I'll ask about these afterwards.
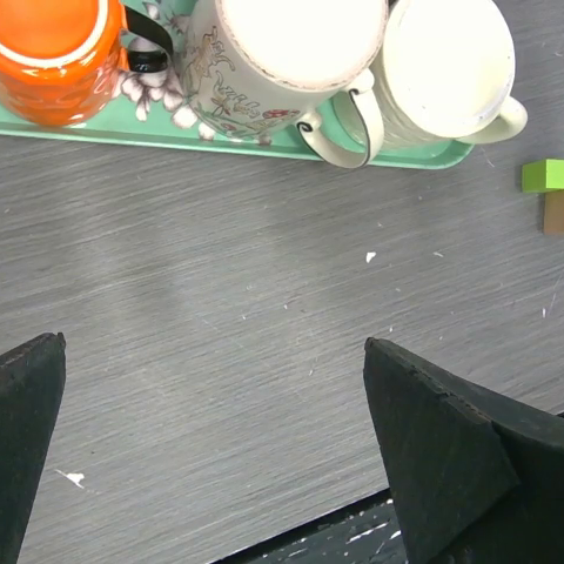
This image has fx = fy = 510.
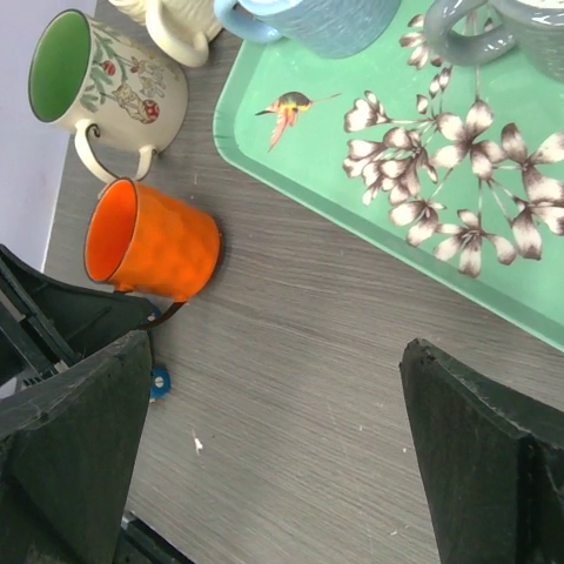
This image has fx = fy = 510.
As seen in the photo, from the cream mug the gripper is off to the right.
